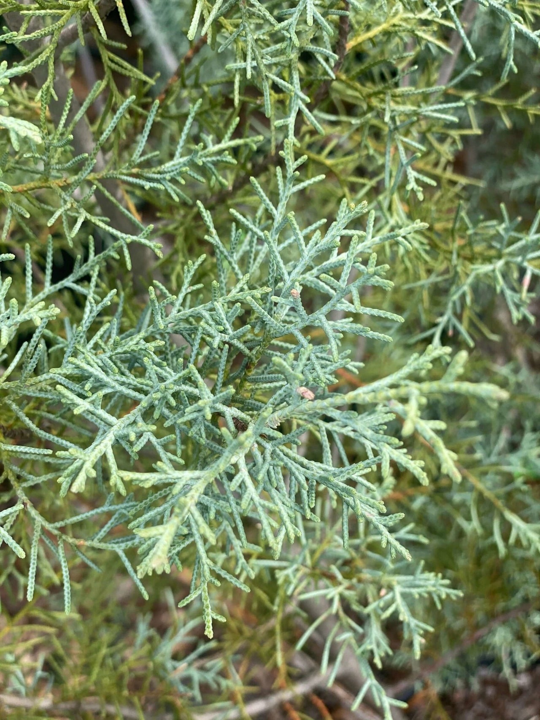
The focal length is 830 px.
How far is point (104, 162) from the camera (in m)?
0.267
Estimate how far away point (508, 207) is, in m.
0.454
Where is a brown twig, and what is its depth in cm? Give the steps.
Position in the image: (183, 66)
Edges: (158, 99), (204, 35)
Span in the image = √((204 - 158)² + (99 - 35)²) = 79 px
Real span ≈ 2.5 cm
Depth = focal length × real span / span in the image = 830 × 2.5 / 79 = 26.3 cm
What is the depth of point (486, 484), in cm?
34.9
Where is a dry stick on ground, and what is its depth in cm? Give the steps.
Position in the image: (459, 649)
Edges: (391, 694), (532, 602)
Span in the image = √((532 - 391)² + (694 - 602)²) = 168 px
Real span ≈ 7.5 cm
Depth = focal length × real span / span in the image = 830 × 7.5 / 168 = 37.1 cm
